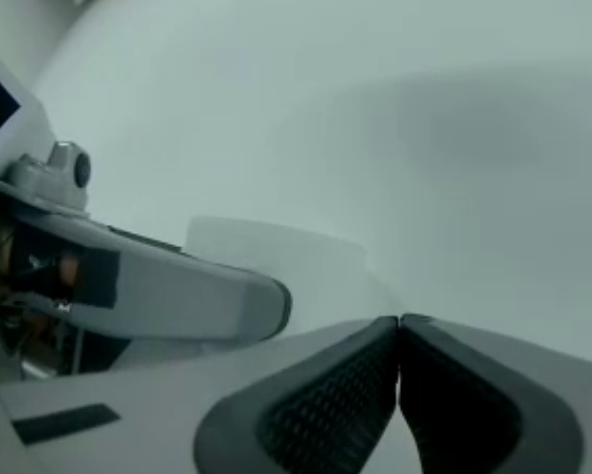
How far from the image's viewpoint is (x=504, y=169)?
165mm

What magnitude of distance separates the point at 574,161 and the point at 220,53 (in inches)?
16.75

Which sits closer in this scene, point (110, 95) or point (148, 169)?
point (148, 169)

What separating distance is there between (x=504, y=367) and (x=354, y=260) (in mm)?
146

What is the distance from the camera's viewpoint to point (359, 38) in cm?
26.1

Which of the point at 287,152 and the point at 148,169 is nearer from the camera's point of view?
the point at 287,152

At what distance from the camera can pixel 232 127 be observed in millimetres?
326

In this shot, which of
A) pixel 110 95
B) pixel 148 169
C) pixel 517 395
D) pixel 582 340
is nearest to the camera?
pixel 517 395

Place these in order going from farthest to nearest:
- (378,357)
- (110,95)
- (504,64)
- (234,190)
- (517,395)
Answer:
(110,95) → (234,190) → (504,64) → (378,357) → (517,395)

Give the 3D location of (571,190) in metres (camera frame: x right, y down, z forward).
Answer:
(0.157, -0.018, 0.139)

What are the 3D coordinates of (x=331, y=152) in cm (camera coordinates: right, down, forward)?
(2.6, -6.5, 24.5)

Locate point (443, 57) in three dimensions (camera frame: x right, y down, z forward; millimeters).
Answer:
(111, -140, 204)

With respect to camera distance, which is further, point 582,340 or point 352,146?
point 352,146

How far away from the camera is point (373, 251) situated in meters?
0.208

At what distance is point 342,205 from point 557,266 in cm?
14.7

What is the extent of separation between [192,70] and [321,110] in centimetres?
26.1

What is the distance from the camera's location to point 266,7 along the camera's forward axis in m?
0.373

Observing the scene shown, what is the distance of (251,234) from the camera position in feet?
0.887

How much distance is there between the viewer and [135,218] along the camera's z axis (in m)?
0.387

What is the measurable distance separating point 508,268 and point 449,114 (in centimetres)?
11.4

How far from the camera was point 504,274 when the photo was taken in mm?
158

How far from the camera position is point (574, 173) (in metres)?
0.138

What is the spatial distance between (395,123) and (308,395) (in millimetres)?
198
